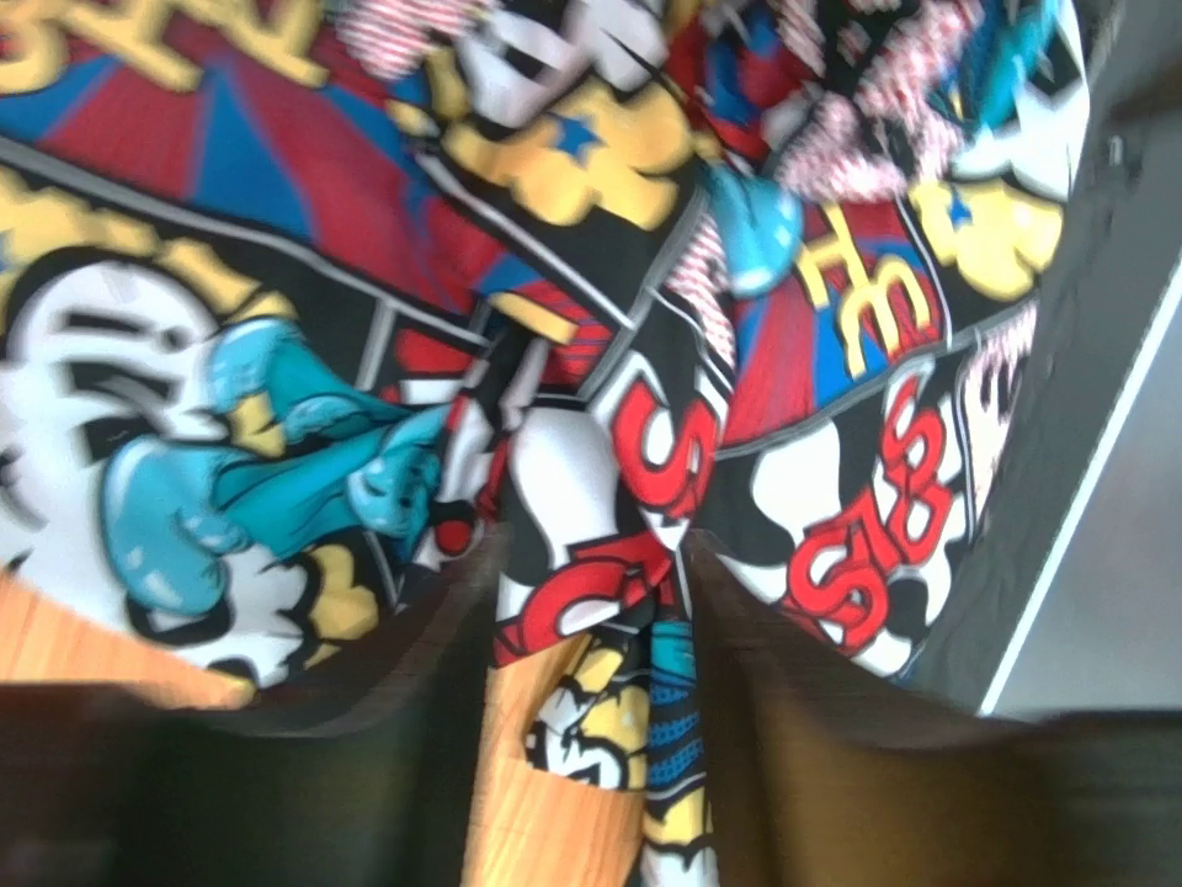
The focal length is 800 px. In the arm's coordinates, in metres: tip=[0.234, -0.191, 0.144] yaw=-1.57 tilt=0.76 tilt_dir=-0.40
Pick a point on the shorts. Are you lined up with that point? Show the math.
Shorts: pixel (353, 276)
Spot straight below the gripper: (480, 453)
Offset right in the picture: about -0.034 m
Offset up in the picture: about 0.052 m
Picture right, in the arm's axes = (cos(yaw), sin(yaw)) = (cos(-1.57), sin(-1.57)) = (0.001, -1.000)
Picture up, in the arm's axes = (-sin(yaw), cos(yaw)) = (1.000, 0.001)
Move = offset right * picture right + offset up * picture up = -0.034 * (0.001, -1.000) + 0.052 * (1.000, 0.001) = (0.052, 0.034) m
New position = tip + move = (0.234, -0.191) + (0.052, 0.034) = (0.286, -0.157) m
Length of the move = sqrt(0.052^2 + 0.034^2) = 0.062 m
Lined up (within 0.02 m)? 0.062 >= 0.02, so no
